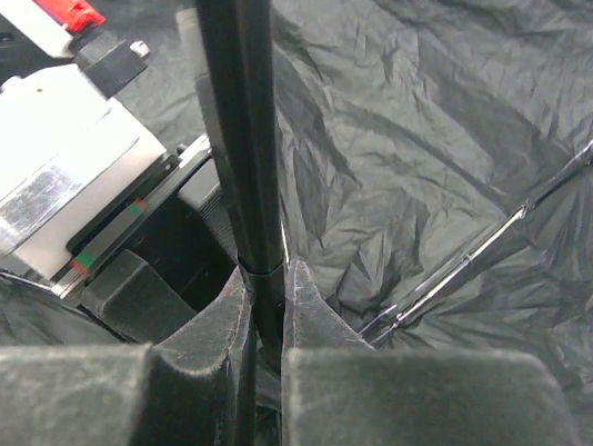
Operator: What depth would a depth sensor at the camera report for point 495,334?
Robot: 0.330 m
Operator: From the camera, how far is point 443,152?
Robot: 0.394 m
Operator: Say whether point 421,208 is located less than 0.56 m from the camera that shot this.
Robot: yes
Operator: Is point 479,56 more remote from the camera than point 518,317?
Robot: yes
Operator: please estimate depth for point 140,96
Robot: 0.395 m
